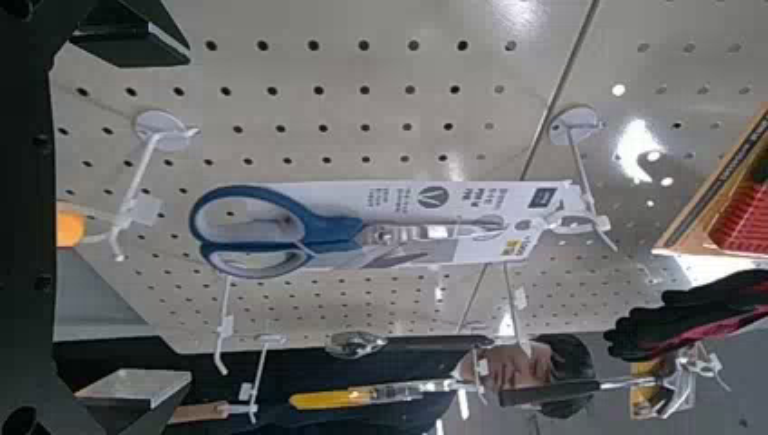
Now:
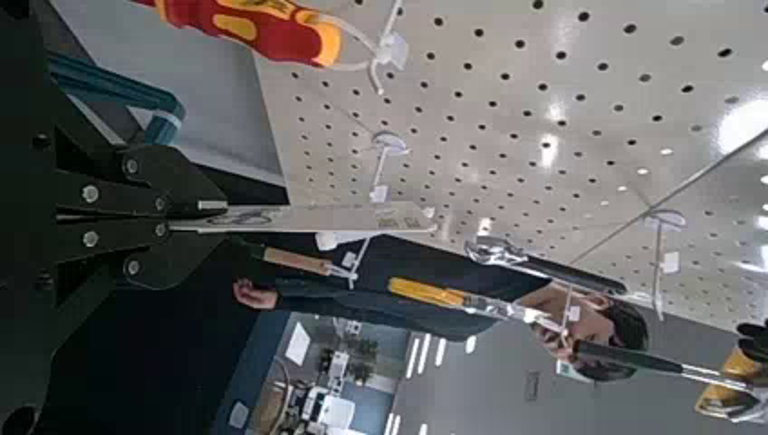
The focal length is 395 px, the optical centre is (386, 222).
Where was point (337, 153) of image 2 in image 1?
[191, 292]
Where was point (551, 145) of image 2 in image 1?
hidden
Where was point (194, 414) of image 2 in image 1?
out of view
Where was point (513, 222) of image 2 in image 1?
[388, 301]
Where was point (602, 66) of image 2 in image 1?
[365, 159]
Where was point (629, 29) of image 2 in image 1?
[366, 128]
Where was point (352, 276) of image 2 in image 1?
[252, 409]
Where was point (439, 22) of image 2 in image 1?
[209, 162]
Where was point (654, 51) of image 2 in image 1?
[396, 138]
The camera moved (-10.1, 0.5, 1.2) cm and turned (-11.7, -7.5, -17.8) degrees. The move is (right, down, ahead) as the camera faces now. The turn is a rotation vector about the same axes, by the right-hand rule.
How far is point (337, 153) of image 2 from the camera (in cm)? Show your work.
In image 1: (191, 292)
Lens distortion: small
Without the rotation = (191, 292) rotated by (11.7, 7.5, 17.8) degrees = (252, 159)
Disparity in x = 252 - 337 = -85 px
Pixels from centre = 252 - 386 = -134 px
Depth = (focal length · move right - pixels from centre · move ahead) / disparity = (395 · (-10.1) - (-134) · 1.2) / (-85) = (-3989.5 - (-160.8)) / (-85) = -3828.7 / (-85) = 45.0 cm
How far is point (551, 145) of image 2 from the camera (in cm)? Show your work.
In image 1: hidden, so can't triangulate
Depth ≈ 34.2 cm
